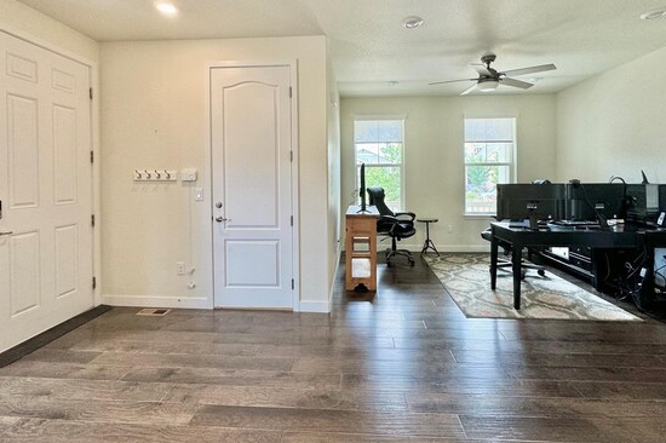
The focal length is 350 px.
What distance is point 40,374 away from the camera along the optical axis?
2332 mm

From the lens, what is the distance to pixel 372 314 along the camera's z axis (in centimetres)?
331

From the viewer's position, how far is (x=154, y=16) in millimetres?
2899

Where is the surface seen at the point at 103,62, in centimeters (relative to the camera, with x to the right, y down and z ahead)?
(-226, -157, 346)

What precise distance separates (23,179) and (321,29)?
107 inches

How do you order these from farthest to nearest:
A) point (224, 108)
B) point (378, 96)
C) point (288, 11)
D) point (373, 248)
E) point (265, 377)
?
1. point (378, 96)
2. point (373, 248)
3. point (224, 108)
4. point (288, 11)
5. point (265, 377)

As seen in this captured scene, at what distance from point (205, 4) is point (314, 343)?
9.03ft

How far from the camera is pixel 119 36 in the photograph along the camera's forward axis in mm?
3316

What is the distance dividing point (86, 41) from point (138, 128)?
2.94ft

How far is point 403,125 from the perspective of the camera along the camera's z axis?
6116mm

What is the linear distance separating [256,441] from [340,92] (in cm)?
510

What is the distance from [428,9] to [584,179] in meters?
4.13

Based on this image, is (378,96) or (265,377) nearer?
(265,377)

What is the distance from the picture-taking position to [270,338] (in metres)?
2.83

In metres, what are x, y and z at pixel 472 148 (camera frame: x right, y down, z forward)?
(2.49, -1.30, 6.09)

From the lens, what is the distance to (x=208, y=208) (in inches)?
136

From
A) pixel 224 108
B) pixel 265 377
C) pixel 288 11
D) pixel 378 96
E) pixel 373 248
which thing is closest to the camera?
pixel 265 377

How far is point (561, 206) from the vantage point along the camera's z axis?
3.63 meters

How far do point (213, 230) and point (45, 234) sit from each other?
1.32 m

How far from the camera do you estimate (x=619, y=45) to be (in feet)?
11.9

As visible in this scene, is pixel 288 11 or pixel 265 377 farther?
pixel 288 11

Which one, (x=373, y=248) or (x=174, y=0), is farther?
(x=373, y=248)

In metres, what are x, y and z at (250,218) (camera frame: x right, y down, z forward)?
(-0.81, -0.03, 3.44)
